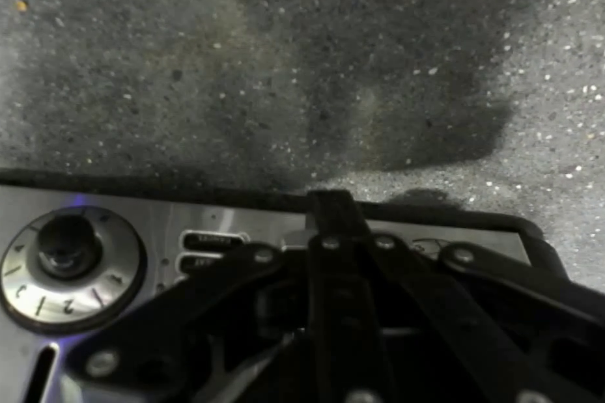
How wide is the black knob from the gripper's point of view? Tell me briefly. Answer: Just about 20mm.
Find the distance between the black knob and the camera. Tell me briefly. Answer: Depth: 160mm.
